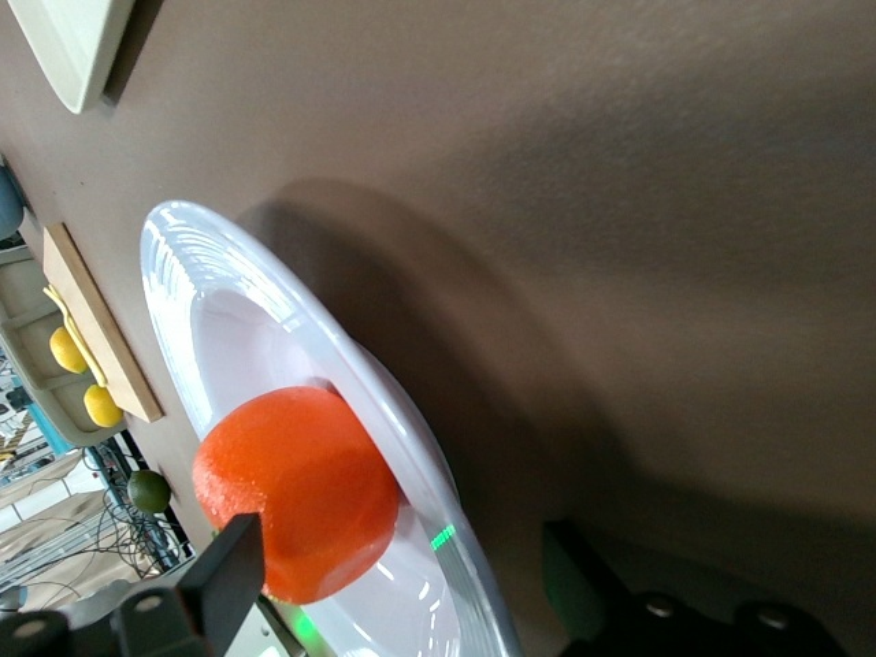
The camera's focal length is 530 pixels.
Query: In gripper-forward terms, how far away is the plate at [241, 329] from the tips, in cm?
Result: 5.8
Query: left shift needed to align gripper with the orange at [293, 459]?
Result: yes
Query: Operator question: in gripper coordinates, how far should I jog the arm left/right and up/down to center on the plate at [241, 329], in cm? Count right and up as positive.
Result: [-7.0, 5.4]
